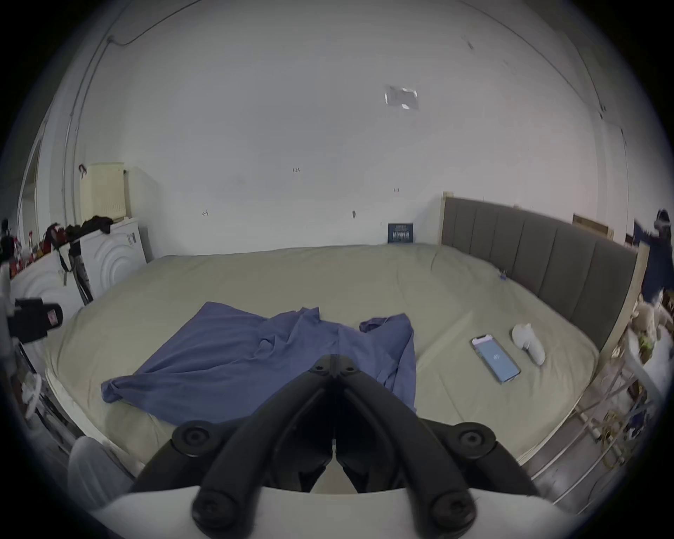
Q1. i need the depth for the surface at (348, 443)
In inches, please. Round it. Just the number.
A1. 3

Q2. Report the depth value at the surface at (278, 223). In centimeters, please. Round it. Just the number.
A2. 117

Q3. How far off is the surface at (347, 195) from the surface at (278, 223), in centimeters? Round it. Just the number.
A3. 45

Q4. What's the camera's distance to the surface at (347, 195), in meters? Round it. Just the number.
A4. 1.14

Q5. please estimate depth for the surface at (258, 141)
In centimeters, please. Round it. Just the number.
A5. 98

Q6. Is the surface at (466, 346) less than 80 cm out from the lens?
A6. yes

